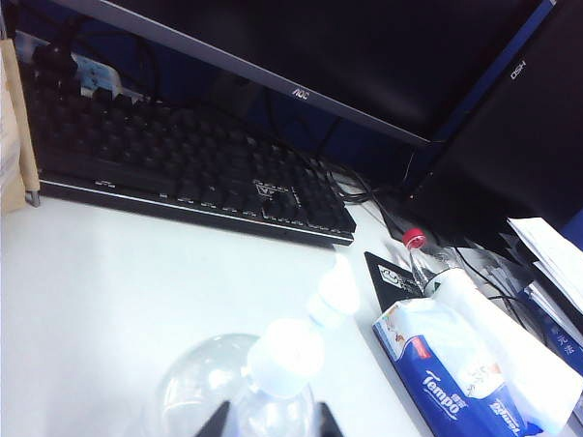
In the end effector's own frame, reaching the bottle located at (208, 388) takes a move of 1.7in left, 3.3in down and 3.2in forward.
